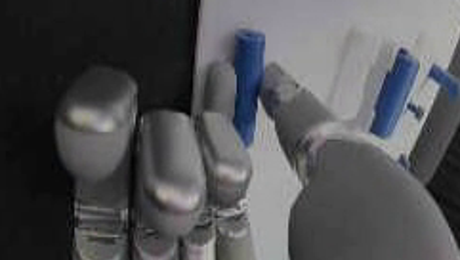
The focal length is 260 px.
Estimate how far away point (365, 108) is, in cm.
21.9
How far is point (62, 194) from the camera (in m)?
0.109
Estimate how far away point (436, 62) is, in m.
0.272
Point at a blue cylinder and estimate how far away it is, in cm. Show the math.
Position in the image: (399, 79)
Edges: (378, 134), (410, 54)
Size in the image = sqrt((410 - 378)^2 + (134 - 54)^2) = 86 px
True size ≈ 5.9 cm
Distance from the camera = focal length * true size / size in the image = 260 * 5.9 / 86 = 17.8 cm
